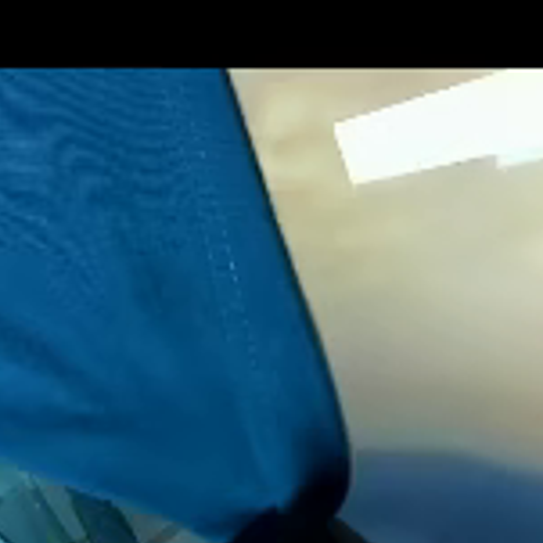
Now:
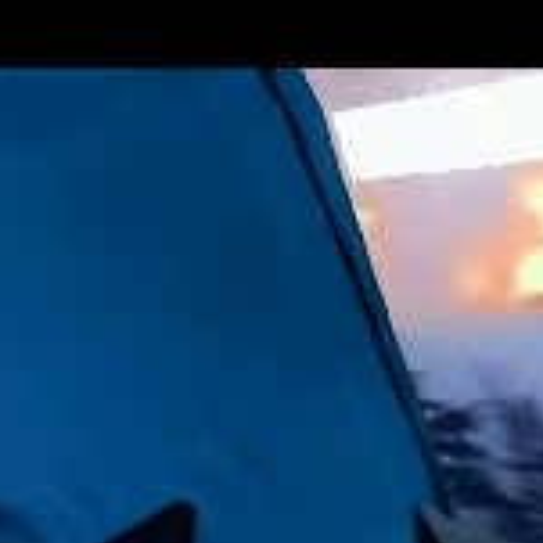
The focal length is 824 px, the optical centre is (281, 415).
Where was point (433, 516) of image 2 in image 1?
on the gripper
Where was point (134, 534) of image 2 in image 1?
on the gripper
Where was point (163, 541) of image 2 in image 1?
on the gripper
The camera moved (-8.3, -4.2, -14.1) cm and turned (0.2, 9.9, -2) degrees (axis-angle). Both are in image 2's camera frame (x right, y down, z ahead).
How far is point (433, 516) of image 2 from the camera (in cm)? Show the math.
Match in image 1: it moves with the camera, so can't triangulate
Estimated depth ≈ 19.6 cm
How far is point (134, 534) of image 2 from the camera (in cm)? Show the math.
Match in image 1: it moves with the camera, so can't triangulate
Estimated depth ≈ 16.7 cm
